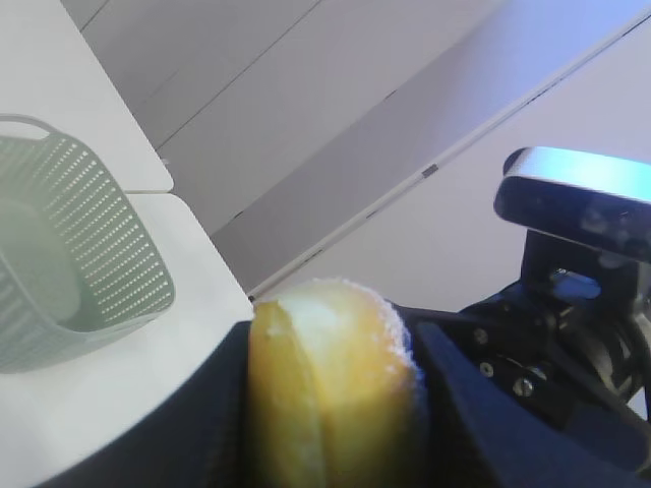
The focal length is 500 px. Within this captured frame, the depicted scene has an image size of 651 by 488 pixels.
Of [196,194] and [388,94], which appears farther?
[196,194]

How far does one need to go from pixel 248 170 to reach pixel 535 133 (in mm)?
927

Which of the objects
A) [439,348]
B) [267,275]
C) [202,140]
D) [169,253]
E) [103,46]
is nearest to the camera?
[439,348]

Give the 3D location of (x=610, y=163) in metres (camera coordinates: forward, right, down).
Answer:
(0.201, 0.113, -0.025)

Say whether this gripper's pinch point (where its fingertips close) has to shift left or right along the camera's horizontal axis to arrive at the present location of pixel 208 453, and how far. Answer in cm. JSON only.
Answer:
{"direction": "left", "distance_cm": 1.9}

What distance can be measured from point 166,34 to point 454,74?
82.3cm

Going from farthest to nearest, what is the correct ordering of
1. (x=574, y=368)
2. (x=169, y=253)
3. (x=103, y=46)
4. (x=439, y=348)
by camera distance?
(x=103, y=46)
(x=169, y=253)
(x=574, y=368)
(x=439, y=348)

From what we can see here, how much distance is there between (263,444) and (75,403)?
0.415 meters

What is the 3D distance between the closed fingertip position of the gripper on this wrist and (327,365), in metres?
0.034

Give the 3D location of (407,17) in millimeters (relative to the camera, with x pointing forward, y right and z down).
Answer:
(1522, 244, -633)

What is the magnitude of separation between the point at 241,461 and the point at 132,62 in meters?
1.527

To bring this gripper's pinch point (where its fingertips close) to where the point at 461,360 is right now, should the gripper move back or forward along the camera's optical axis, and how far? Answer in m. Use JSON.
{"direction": "back", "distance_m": 0.023}

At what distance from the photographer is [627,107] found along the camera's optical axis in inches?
46.97

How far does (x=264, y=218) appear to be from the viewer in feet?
5.551

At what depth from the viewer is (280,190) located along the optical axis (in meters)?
1.706

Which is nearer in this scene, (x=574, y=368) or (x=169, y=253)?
(x=574, y=368)

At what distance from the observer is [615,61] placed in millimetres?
1191

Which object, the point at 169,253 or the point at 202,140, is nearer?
the point at 169,253

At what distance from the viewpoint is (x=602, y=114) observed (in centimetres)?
120.8

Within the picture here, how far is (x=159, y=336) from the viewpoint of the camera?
1.830 ft

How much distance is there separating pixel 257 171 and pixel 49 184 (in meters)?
1.224

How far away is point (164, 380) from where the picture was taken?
0.526 m

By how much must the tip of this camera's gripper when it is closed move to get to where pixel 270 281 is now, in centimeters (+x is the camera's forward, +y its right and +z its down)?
(139.9, -17.4, 13.3)

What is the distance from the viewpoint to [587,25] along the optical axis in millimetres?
1247

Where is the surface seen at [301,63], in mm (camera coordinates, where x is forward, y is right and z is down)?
(1622, -80, -529)

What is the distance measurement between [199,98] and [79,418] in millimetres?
1471

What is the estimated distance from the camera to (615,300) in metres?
0.208
